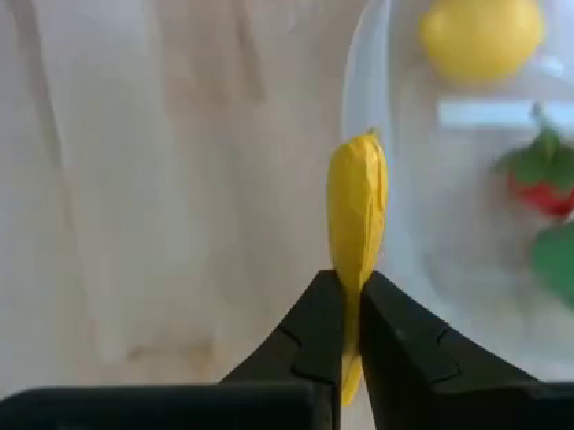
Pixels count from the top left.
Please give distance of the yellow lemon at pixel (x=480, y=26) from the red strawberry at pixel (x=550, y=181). about 72 mm
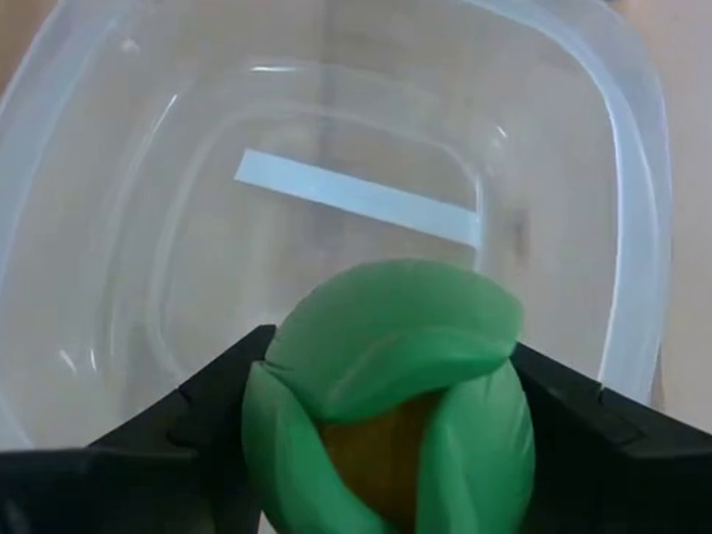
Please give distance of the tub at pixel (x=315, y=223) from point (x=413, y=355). about 104 mm
